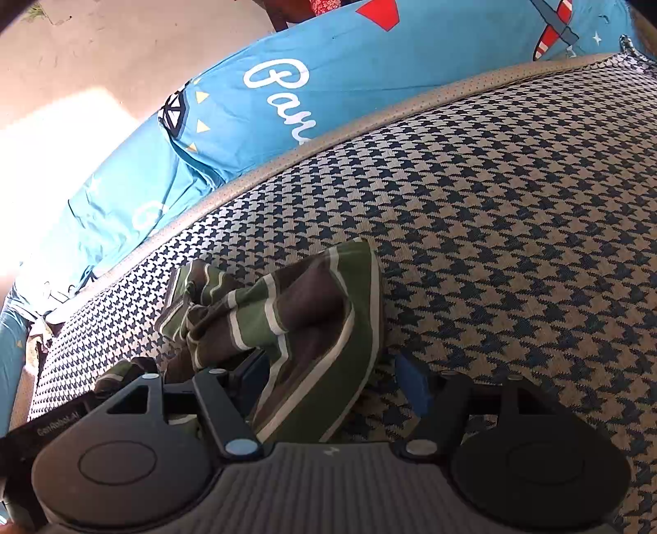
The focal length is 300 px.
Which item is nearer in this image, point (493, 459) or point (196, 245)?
point (493, 459)

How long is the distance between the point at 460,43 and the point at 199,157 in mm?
416

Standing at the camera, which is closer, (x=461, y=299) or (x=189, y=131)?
(x=461, y=299)

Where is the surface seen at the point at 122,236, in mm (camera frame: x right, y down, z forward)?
(-372, -87, 453)

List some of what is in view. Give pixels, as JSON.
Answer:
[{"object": "crumpled green-and-brown striped garment", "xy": [287, 321]}]

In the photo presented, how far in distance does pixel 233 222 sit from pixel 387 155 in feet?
0.669

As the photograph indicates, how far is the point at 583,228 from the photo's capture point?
18.0 cm

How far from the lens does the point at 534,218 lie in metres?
0.206

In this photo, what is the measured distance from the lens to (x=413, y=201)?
10.44 inches

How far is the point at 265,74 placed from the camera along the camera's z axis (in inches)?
13.22

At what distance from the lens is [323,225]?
296 millimetres

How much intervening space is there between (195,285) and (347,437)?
0.232 metres

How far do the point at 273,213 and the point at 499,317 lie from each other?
0.260 m

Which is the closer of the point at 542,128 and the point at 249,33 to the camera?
the point at 542,128

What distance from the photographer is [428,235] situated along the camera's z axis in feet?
0.787

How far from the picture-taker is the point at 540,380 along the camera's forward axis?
0.481 feet

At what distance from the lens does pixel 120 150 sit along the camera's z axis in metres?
0.380

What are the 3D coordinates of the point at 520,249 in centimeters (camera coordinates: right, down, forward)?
(14.3, -2.7, 20.0)
